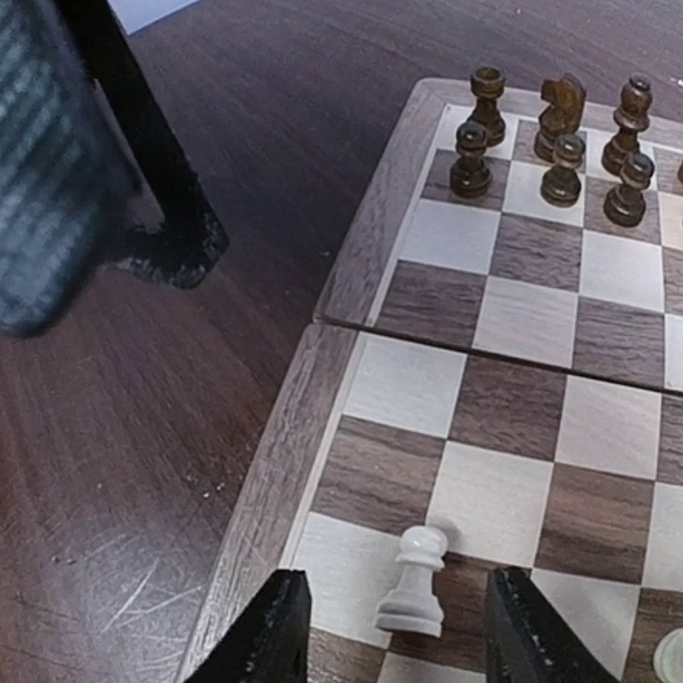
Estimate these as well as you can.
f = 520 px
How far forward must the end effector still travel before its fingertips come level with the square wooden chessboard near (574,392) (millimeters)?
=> 62 mm
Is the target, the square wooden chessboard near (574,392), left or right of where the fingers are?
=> Right
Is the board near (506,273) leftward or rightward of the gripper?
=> Right
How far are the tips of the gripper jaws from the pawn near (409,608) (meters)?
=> 0.020 m
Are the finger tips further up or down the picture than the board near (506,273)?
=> Down
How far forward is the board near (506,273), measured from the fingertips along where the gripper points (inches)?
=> 3.9 in
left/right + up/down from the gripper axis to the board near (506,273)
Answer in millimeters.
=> Right: 37 mm, then up: 31 mm
